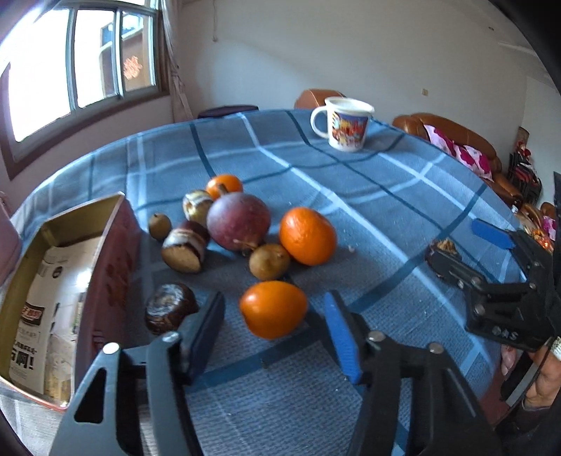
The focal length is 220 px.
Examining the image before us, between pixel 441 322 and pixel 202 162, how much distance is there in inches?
14.14

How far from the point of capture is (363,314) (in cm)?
13.5

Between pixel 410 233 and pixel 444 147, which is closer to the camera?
pixel 410 233

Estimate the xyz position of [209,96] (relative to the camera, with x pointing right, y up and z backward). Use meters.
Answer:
(-0.730, 1.613, -1.946)

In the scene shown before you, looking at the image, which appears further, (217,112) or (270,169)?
(217,112)

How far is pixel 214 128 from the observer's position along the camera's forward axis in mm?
347

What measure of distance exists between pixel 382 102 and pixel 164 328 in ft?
9.060

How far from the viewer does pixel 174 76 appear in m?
1.544

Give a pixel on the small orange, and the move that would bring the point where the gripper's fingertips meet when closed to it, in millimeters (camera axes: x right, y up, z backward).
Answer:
[274,308], offset (0, -1, 22)

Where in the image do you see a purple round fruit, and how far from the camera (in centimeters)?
(238, 221), 15.1 centimeters

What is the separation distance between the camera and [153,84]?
4.671ft

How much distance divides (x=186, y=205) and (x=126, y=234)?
64 millimetres

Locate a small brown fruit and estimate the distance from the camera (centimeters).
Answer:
(269, 260), 14.7 centimeters

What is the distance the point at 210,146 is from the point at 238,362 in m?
0.334

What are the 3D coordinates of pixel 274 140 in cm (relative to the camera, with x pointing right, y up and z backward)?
(-0.1, 18.7, -37.3)

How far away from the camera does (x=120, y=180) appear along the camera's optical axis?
0.262m

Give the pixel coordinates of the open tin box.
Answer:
[53, 280]

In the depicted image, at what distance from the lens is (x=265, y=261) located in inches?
5.78

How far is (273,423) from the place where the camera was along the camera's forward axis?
0.084 meters

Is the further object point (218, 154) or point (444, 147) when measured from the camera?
point (444, 147)

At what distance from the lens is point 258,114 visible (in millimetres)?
379
